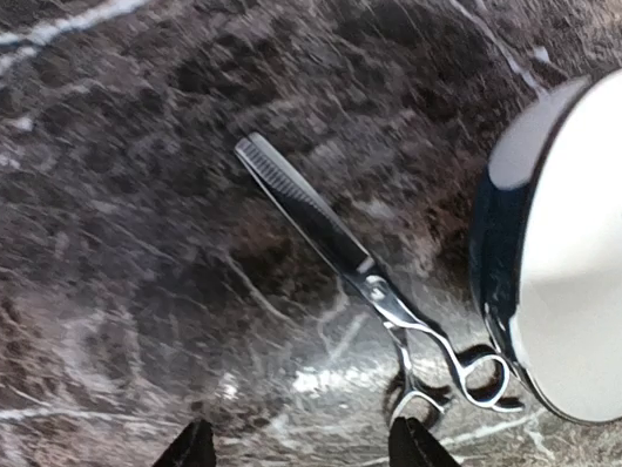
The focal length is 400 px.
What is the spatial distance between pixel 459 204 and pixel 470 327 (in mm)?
52

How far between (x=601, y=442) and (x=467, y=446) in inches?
3.84

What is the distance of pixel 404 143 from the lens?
0.149 metres

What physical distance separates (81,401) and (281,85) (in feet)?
0.561

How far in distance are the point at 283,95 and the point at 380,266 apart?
0.076 meters

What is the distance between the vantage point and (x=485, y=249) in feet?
0.368

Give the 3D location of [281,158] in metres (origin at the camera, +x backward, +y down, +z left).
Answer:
(-0.149, -0.028, 0.011)

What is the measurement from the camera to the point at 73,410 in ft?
0.531

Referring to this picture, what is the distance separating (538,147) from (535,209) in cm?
1.7

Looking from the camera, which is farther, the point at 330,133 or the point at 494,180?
the point at 330,133

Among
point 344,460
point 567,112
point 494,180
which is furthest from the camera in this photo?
point 344,460

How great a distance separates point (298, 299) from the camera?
6.16 inches

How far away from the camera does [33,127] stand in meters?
0.145

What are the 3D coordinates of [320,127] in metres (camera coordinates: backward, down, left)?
(-0.148, -0.040, -0.004)

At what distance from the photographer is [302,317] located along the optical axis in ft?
0.516

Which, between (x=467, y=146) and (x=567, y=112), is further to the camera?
(x=467, y=146)

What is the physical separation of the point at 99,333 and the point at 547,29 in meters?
0.242

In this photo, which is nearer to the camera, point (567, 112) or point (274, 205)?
point (567, 112)

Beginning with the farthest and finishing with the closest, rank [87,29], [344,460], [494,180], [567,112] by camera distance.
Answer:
[344,460]
[87,29]
[494,180]
[567,112]

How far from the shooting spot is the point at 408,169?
0.494 ft

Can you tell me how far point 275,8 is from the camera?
0.142 meters

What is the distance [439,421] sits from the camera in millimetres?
165

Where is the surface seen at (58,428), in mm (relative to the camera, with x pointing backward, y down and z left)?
(-164, 103, 130)
